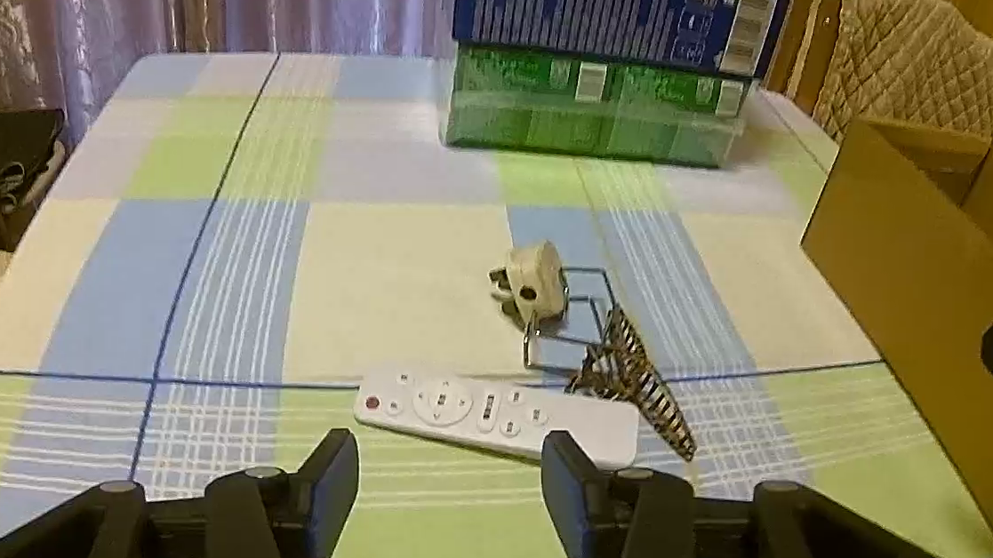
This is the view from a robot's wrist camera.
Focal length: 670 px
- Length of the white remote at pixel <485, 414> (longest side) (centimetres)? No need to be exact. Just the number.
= 15
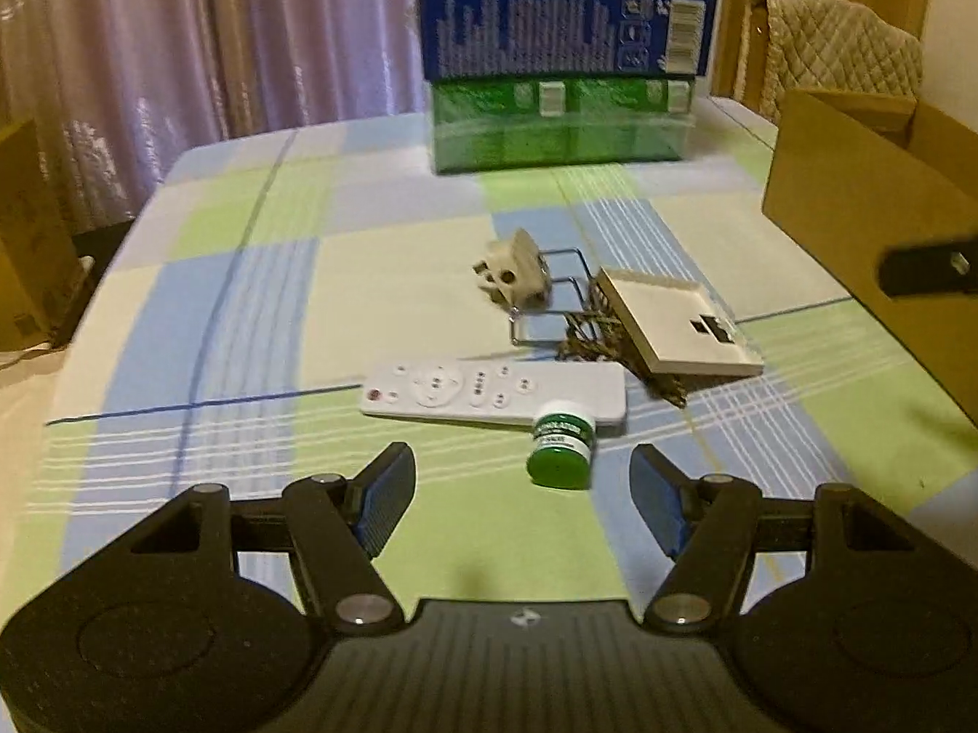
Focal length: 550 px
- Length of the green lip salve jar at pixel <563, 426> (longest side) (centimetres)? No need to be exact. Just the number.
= 4
